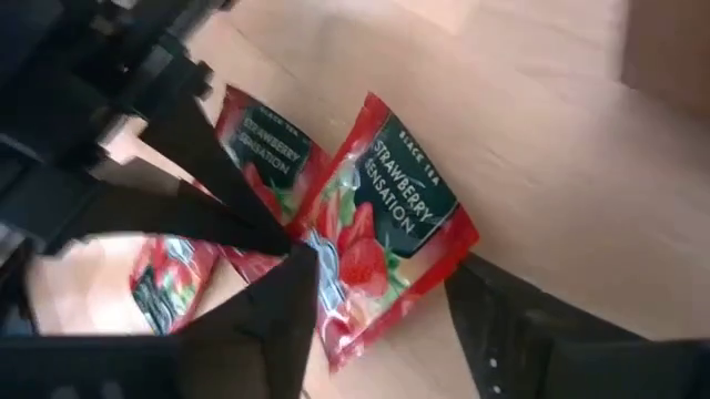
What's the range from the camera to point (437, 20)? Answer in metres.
0.125
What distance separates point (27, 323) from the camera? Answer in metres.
0.341
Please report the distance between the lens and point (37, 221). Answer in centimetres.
10.5
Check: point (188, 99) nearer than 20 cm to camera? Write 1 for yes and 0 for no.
1
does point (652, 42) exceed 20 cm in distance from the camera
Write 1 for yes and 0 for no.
0
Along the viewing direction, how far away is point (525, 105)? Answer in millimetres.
108
